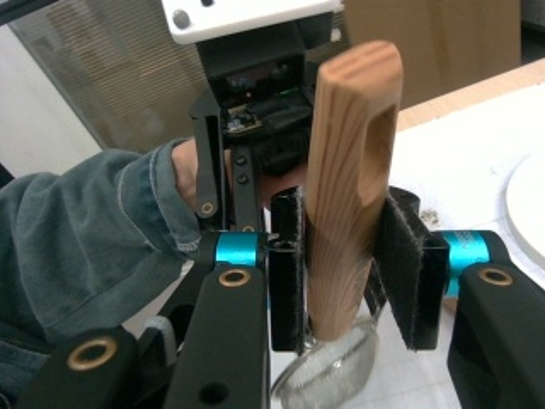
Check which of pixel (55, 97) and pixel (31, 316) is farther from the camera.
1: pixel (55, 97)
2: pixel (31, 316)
1
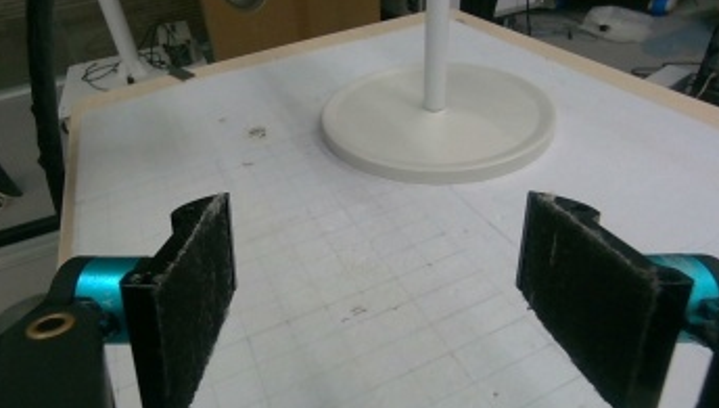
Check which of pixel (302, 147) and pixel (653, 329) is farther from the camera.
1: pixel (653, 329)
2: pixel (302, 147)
2
